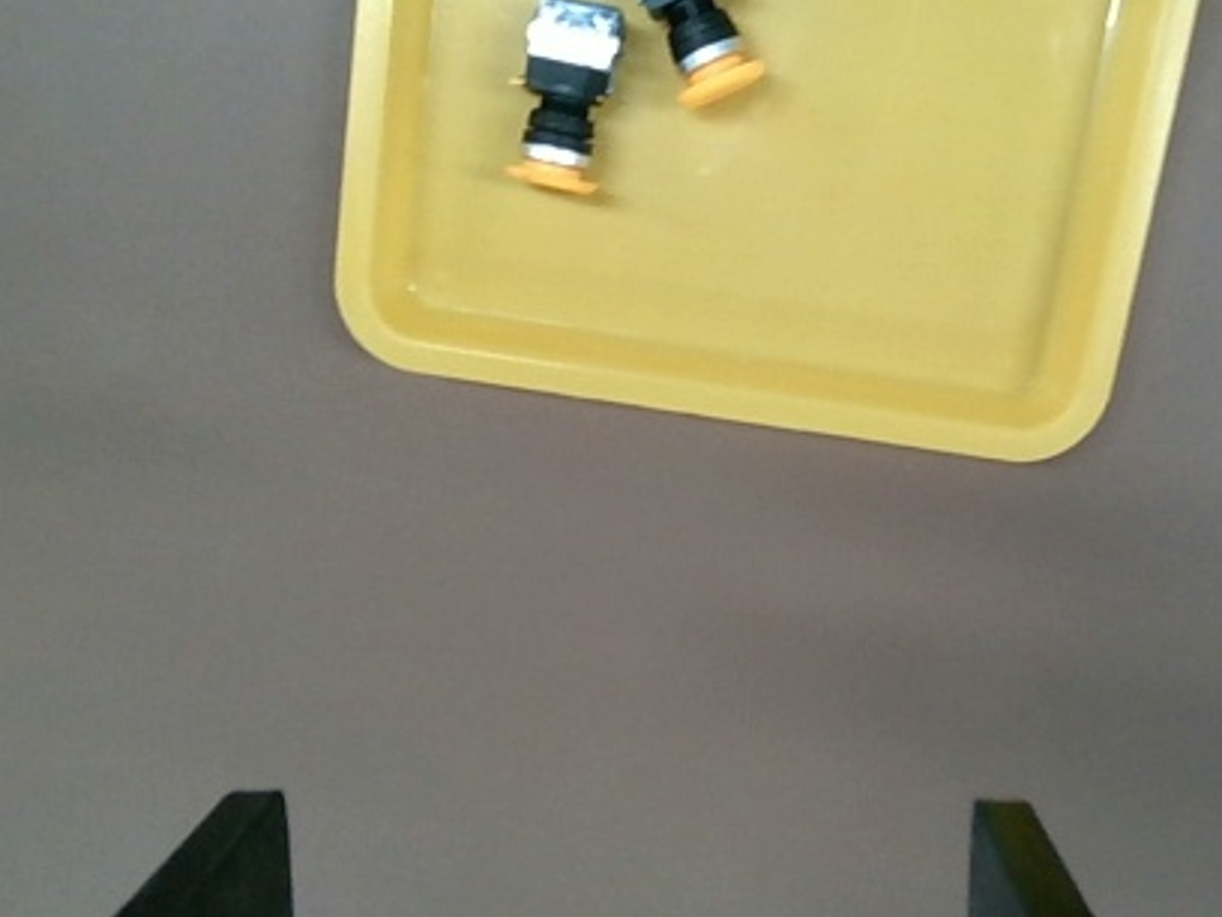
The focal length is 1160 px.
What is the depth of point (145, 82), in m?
0.503
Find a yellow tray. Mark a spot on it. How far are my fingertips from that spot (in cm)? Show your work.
Where the fingertips would meet: pixel (641, 825), depth: about 16.4 cm
Yellow tray: pixel (741, 403), depth: about 50.8 cm
Forward = object depth - fingertip depth = 50.8 - 16.4 = 34.4 cm
Right of the fingertips: about 2.1 cm
Down from the fingertips: about -6.0 cm
Total distance = sqrt(forward^2 + right^2 + down^2) = sqrt(34.4^2 + 2.1^2 + (-6.0)^2) = 35.0 cm
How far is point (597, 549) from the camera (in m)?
0.544
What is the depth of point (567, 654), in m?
0.555
